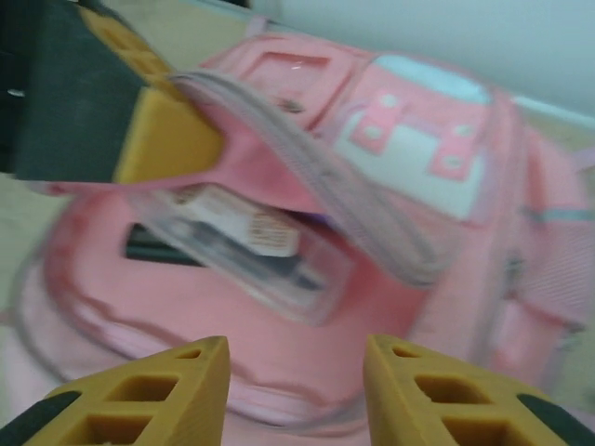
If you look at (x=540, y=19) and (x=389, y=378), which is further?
(x=540, y=19)

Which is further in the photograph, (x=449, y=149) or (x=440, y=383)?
(x=449, y=149)

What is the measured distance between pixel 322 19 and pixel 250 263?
48.4 cm

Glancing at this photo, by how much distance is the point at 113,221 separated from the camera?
0.243 m

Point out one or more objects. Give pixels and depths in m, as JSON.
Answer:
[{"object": "pale label", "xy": [238, 232], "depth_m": 0.202}, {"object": "student bag", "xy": [418, 157], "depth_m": 0.253}]

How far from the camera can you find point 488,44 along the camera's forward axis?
0.438 meters

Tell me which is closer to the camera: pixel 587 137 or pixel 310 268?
pixel 310 268

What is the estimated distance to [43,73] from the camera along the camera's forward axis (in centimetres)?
11.3

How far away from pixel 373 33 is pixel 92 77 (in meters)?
0.488

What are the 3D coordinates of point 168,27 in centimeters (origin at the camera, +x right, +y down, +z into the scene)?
(-18.8, -28.8, 54.0)

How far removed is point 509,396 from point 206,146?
0.398ft

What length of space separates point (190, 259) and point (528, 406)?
0.631 feet

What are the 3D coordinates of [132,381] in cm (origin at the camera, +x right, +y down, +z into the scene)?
(-3.2, 3.2, 7.1)

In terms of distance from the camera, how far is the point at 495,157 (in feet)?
0.850

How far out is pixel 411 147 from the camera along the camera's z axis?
0.841 ft

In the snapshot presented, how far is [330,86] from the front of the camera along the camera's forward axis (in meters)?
0.288

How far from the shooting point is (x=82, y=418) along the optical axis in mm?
58

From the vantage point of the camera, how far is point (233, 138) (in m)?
0.147
